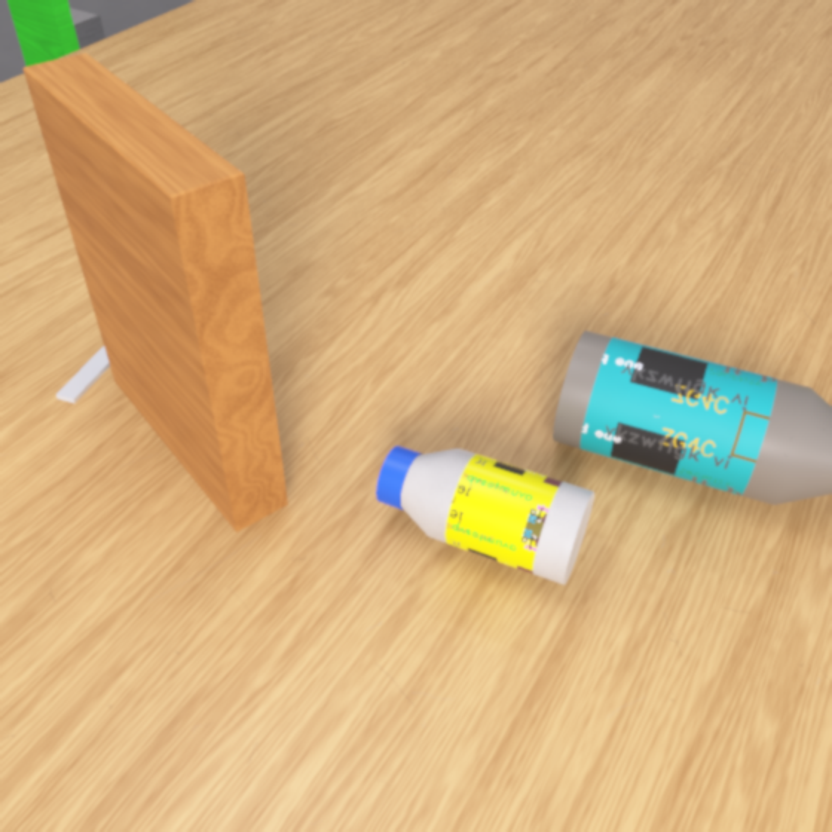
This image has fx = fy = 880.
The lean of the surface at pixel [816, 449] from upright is 38 deg.
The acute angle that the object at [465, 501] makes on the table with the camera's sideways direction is 24 deg.
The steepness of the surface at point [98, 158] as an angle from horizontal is 90 deg.
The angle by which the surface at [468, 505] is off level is 46 deg.
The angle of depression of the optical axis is 43 deg.
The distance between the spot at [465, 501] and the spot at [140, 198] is 19.2 cm.
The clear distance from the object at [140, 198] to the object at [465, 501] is 4.8 cm.
